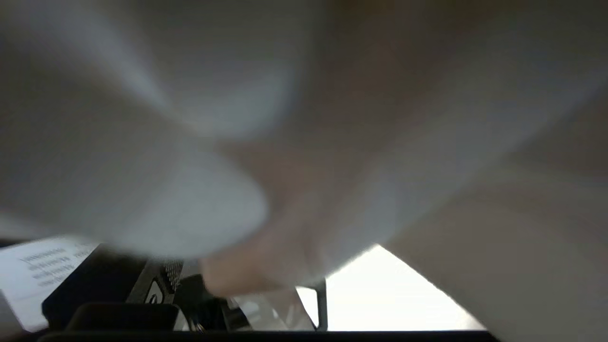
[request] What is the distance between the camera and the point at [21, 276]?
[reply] 28.4 cm
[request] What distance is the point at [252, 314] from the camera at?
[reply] 42.4 cm
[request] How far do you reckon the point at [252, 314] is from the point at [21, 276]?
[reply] 25.7 cm
